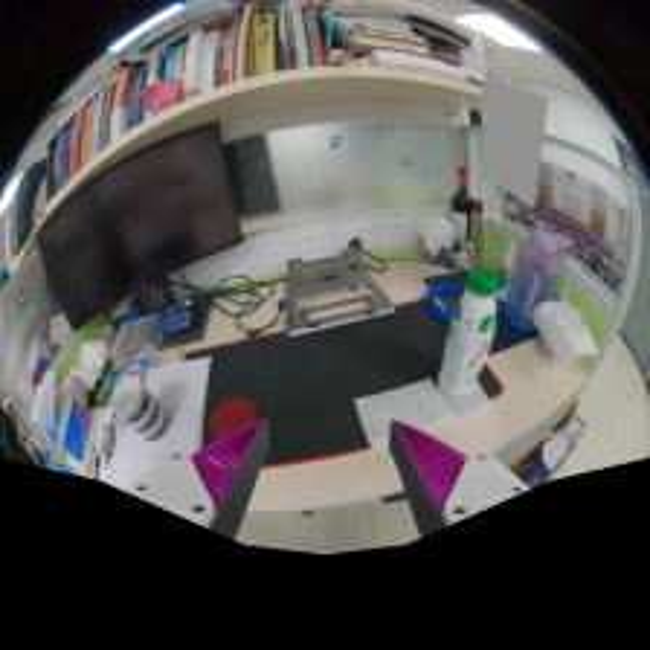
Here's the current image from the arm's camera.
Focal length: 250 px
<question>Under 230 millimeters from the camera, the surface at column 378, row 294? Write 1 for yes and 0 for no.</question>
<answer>0</answer>
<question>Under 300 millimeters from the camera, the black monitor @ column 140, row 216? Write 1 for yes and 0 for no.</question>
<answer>0</answer>
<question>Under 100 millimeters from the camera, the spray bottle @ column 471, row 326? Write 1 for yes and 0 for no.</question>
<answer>0</answer>
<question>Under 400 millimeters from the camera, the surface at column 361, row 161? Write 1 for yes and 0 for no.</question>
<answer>0</answer>
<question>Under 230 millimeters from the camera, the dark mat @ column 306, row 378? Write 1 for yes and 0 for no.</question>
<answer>0</answer>
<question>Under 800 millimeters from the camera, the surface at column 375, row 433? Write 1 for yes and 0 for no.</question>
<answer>1</answer>
